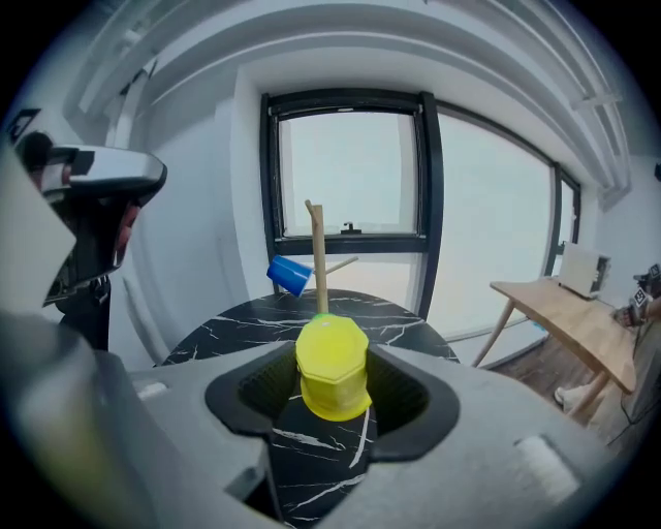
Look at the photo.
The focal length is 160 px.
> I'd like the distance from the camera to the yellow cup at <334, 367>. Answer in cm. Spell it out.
Nine centimetres
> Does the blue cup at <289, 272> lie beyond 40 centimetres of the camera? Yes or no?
No
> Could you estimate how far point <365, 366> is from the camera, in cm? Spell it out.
Ten centimetres
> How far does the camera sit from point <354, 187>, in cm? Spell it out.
Eighty-two centimetres
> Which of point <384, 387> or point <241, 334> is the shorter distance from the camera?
Point <384, 387>
